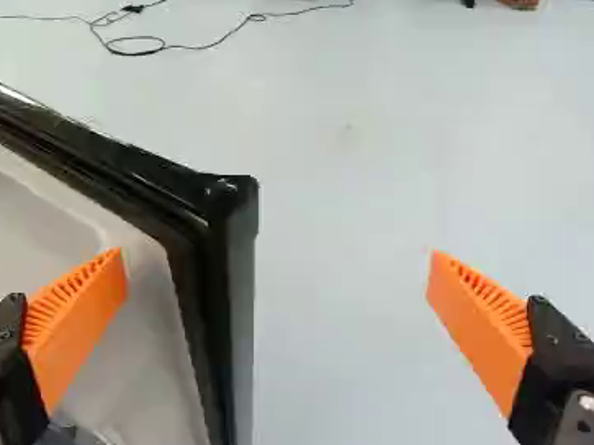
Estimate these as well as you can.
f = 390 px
Is it point (390, 74) or point (527, 437) that's closer to the camera?
Answer:
Point (527, 437).
At what distance from the camera does point (167, 108) appear?
Answer:
5.3 ft.
How far would I have to move to get from point (550, 28) to point (527, 437) in a straight line?
Answer:
11.1 ft.
Is point (550, 28) or point (449, 239) the nearer one?
Answer:
Point (449, 239).
